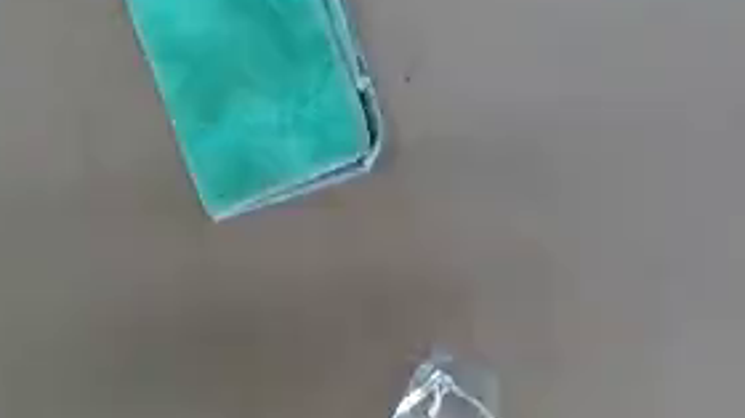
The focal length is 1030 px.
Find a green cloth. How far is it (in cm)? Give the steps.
Location: (246, 35)
Edge pixels: (164, 96), (352, 38)
Size in the image = √((352 - 164)² + (96 - 38)²) = 197 px
Physical size ≈ 11.3 cm
Depth = focal length · physical size / size in the image = 1030 · 11.3 / 197 = 59.1 cm
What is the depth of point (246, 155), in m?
0.594
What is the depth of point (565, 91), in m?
0.597
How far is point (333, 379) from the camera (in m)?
0.622
